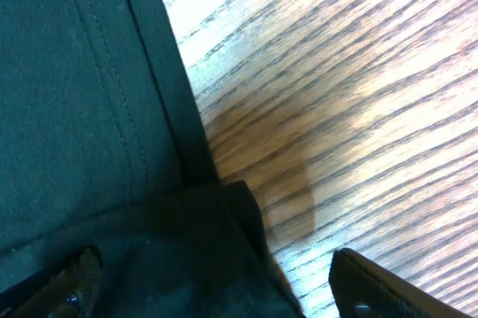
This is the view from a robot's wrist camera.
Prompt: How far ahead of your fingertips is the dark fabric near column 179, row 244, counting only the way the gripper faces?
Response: 1.6 cm

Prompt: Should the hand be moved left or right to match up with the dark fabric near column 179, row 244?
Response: Left

